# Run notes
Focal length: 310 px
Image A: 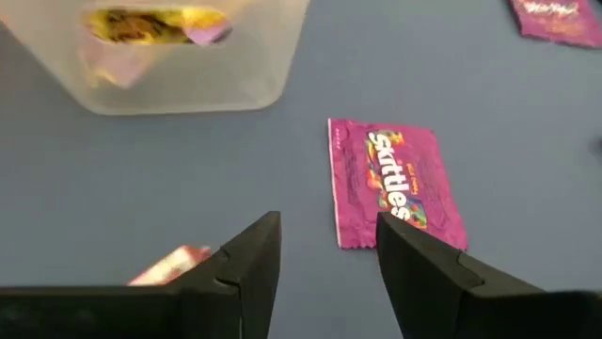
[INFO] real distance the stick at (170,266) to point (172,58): 0.099 m
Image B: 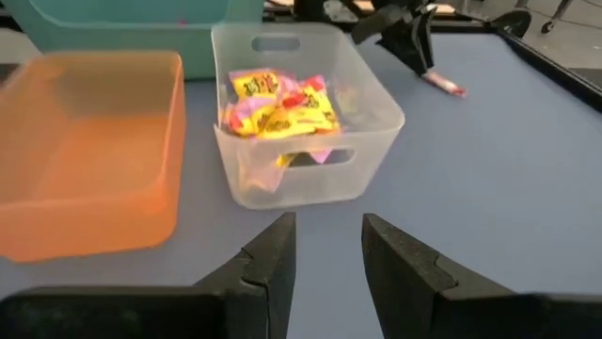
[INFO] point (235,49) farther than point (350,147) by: 0.117 m
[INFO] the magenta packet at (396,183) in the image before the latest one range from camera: 0.176 m
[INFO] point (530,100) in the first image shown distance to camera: 0.237 m
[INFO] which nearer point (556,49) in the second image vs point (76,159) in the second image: Point (76,159) in the second image
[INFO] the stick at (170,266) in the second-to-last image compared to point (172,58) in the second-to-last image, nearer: The stick at (170,266) in the second-to-last image
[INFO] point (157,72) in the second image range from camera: 0.302 m
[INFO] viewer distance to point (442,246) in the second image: 0.245 m
